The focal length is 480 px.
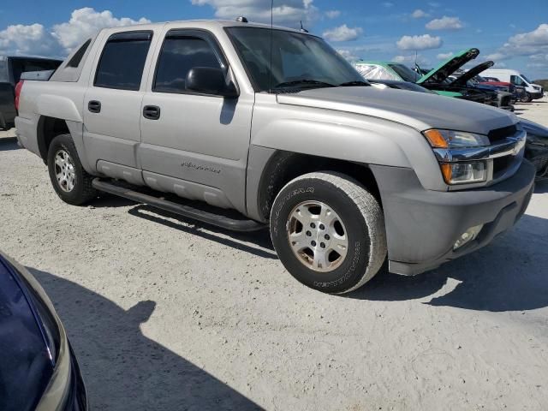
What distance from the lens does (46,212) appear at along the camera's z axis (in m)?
5.14

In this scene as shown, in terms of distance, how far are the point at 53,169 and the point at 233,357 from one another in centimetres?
372

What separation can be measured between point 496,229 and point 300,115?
4.78 ft

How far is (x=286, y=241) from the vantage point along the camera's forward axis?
11.3 ft

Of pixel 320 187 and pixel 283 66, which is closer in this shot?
pixel 320 187

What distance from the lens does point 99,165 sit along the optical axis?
470cm

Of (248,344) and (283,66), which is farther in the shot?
(283,66)

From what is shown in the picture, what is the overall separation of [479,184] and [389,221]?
0.59 m

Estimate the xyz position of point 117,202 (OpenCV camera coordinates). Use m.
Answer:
(-1.79, -0.03, 5.54)

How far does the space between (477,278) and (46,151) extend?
4655 mm

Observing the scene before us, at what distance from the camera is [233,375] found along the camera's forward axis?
8.22ft

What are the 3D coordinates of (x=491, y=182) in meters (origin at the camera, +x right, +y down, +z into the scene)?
(1.36, -0.14, 3.03)

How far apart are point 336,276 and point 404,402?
3.39 ft

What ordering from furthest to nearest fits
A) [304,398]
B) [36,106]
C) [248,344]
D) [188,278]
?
[36,106] > [188,278] > [248,344] > [304,398]

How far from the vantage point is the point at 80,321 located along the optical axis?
2982 millimetres

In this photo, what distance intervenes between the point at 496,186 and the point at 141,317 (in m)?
2.39

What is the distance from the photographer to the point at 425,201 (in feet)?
9.25

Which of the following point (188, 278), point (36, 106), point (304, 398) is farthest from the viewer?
point (36, 106)

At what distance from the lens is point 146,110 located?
409 centimetres

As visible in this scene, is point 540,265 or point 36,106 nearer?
point 540,265

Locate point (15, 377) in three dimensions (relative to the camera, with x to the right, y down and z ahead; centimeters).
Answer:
(-74, 49, 139)

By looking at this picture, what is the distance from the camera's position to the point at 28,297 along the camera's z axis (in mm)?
1739

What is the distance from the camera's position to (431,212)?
2816 mm
